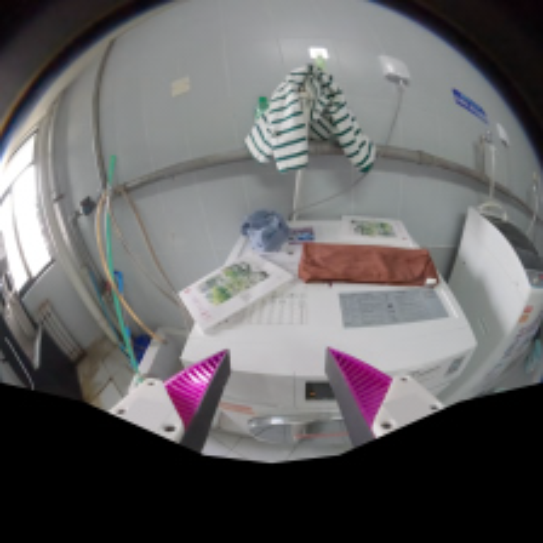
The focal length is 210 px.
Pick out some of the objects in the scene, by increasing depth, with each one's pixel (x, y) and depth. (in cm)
1. white washing machine: [277, 389]; 32.5 cm
2. green striped shirt: [282, 136]; 45.8 cm
3. metal pipe: [425, 158]; 49.1 cm
4. brown folded cloth: [318, 260]; 51.8 cm
5. blue crumpled cloth: [267, 231]; 63.6 cm

